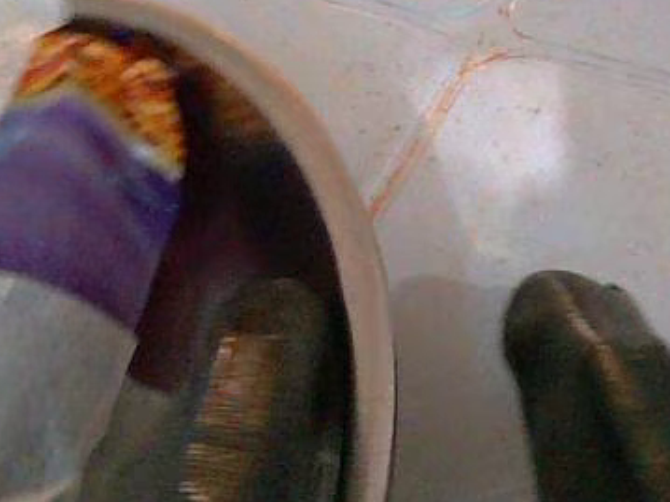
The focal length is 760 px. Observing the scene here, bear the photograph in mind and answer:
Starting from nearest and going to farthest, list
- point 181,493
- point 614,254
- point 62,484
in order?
1. point 181,493
2. point 62,484
3. point 614,254

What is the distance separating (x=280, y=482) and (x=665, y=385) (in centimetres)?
3.6

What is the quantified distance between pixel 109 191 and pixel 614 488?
7.5 cm

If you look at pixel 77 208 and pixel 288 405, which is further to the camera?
pixel 77 208

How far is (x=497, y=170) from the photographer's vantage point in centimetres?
13.1

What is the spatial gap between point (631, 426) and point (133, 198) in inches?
2.86

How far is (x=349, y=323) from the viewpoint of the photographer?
0.088 m

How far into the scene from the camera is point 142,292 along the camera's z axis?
102mm

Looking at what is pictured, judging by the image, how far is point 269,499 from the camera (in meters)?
0.062

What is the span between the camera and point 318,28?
6.59 inches

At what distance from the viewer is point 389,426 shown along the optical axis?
0.262 ft

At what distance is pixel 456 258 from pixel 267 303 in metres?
0.046

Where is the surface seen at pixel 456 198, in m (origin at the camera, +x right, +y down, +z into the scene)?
(0.021, -0.009, 0.130)

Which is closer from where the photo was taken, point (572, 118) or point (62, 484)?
point (62, 484)

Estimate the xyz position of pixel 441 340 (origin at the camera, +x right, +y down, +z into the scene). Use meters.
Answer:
(0.016, 0.014, 0.113)

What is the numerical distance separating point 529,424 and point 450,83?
76 mm

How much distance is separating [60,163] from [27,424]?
38 millimetres

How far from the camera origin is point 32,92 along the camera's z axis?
0.374ft

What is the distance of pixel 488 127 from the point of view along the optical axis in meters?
0.137

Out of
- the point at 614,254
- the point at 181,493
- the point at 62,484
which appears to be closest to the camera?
the point at 181,493

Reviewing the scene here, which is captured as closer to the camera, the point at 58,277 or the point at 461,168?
the point at 58,277

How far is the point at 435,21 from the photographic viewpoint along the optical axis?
15.6 cm

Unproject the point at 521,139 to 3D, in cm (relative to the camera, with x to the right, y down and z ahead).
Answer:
(3.3, -2.0, 13.3)
